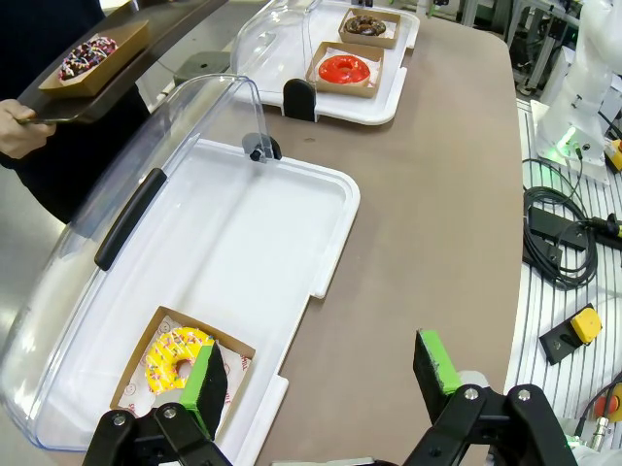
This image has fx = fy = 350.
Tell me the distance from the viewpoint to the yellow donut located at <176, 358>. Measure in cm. 35.0 cm
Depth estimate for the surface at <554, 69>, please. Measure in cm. 162.6 cm
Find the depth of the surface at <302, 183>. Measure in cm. 49.3 cm
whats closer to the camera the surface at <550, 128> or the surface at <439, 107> the surface at <439, 107>
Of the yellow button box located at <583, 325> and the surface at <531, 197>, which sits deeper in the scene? the surface at <531, 197>
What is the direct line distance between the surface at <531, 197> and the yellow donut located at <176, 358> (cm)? 72.1 cm
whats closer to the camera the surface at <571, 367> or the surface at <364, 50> the surface at <571, 367>
